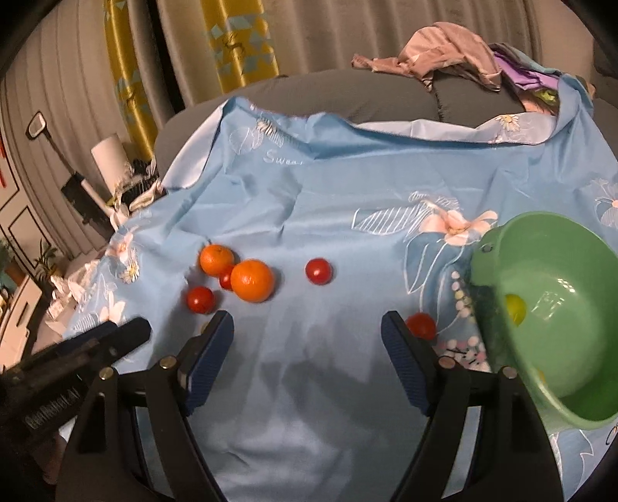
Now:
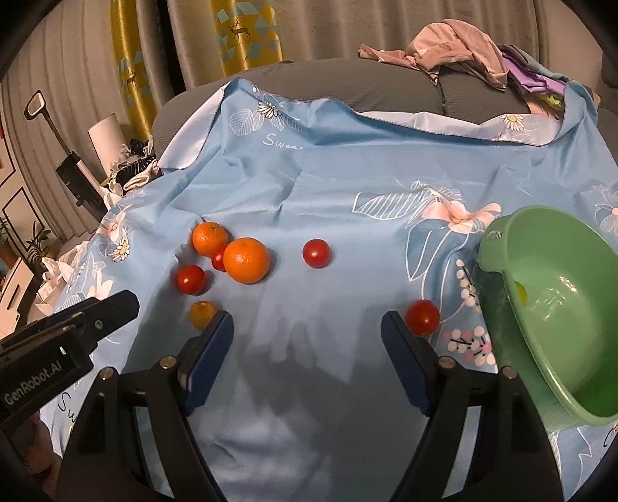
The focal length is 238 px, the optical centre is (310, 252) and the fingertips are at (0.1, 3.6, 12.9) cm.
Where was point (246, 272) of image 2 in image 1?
[253, 292]
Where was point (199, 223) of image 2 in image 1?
[205, 245]
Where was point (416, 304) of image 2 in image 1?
[414, 316]
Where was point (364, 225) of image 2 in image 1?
[363, 241]
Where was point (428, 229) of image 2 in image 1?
[425, 242]
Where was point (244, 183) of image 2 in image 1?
[247, 203]
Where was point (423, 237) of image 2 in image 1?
[420, 251]
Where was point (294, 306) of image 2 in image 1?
[298, 323]
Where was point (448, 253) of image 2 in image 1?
[444, 265]
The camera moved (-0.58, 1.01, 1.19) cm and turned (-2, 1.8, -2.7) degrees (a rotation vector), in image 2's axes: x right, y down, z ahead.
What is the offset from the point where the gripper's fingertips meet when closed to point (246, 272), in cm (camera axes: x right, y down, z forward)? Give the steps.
In image 1: (253, 292)
Lens distortion: small
Corrected for the turn = (253, 292) rotated by (2, -1.8, 2.7) degrees = (244, 281)
Parallax in y = 281 - 272 = 9 px, too small to triangulate
Estimated depth: about 20.9 cm
Right of the camera: about -5.8 cm
Down from the camera: about 1.8 cm
Offset = (right, down, depth) - fingertips = (-5.8, 1.8, 20.9) - (0.1, 3.6, 12.9) = (-5.9, -1.8, 8.0) cm
Is that point where the fingertips would close? no
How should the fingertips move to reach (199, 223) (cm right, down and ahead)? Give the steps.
In image 1: (205, 245)
Lens distortion: small
Corrected for the turn = (205, 245) rotated by (2, -1.8, 2.7) degrees = (196, 231)
Parallax in y = 231 - 223 = 8 px, too small to triangulate
Estimated depth: about 26.5 cm
Right of the camera: about -13.5 cm
Down from the camera: about -3.6 cm
Offset = (right, down, depth) - fingertips = (-13.5, -3.6, 26.5) - (0.1, 3.6, 12.9) = (-13.6, -7.2, 13.6) cm
Is that point where the fingertips would close? no
